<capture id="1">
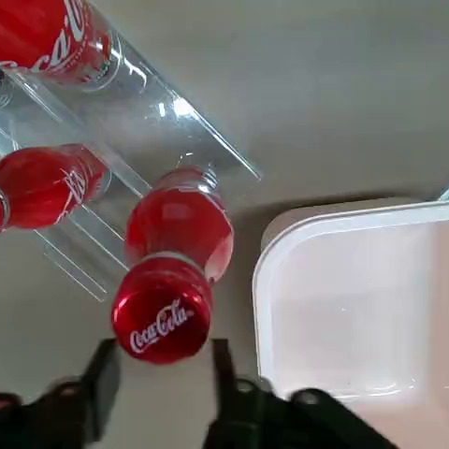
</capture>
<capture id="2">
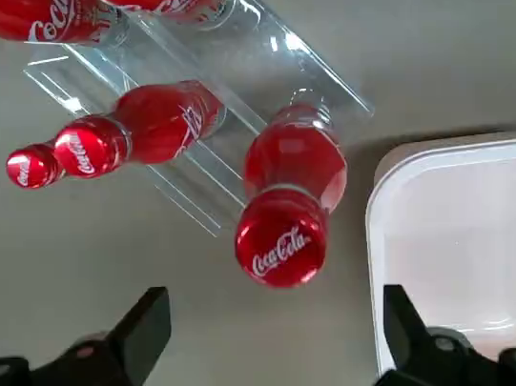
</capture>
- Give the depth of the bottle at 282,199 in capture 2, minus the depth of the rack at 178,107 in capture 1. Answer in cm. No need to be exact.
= -28
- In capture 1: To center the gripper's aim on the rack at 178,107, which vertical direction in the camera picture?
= up
